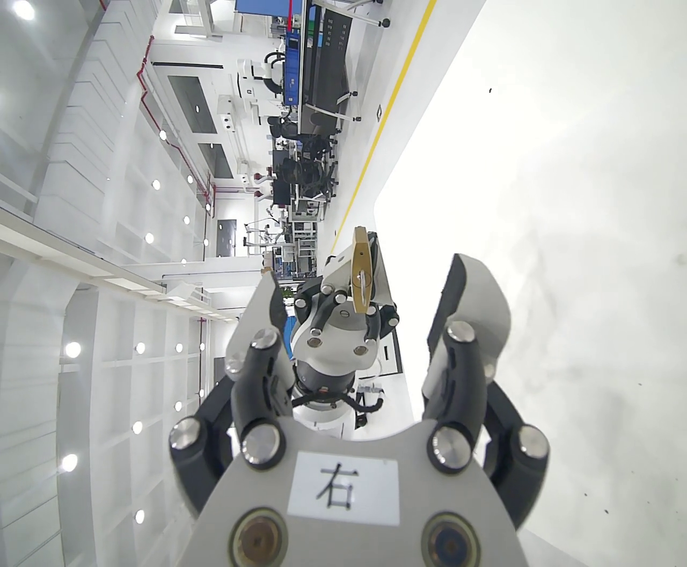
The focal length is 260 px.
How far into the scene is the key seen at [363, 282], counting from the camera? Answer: 0.16 metres from the camera.
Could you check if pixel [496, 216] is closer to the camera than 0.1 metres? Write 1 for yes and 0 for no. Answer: 0
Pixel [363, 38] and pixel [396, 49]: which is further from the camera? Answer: That would be pixel [363, 38].
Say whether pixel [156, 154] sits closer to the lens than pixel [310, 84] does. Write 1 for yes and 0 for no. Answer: 0
